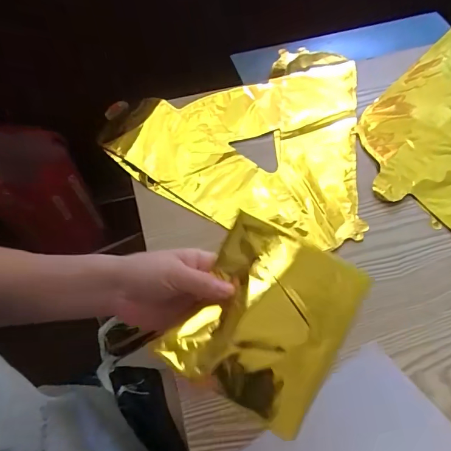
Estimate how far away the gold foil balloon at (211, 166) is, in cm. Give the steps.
Opposite edges: (99, 137), (356, 136)
True size ≈ 35.3 cm
Size in pixels = sqrt((356 - 99)^2 + (137 - 136)^2) = 257 px
Focal length ≈ 390 px
Distance = focal length * true size / size in pixels = 390 * 35.3 / 257 = 53.6 cm
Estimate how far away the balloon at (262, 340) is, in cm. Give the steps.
Opposite edges: (322, 250), (227, 398)
True size ≈ 14.1 cm
Size in pixels = sqrt((322 - 227)^2 + (398 - 250)^2) = 176 px
Distance = focal length * true size / size in pixels = 390 * 14.1 / 176 = 31.2 cm
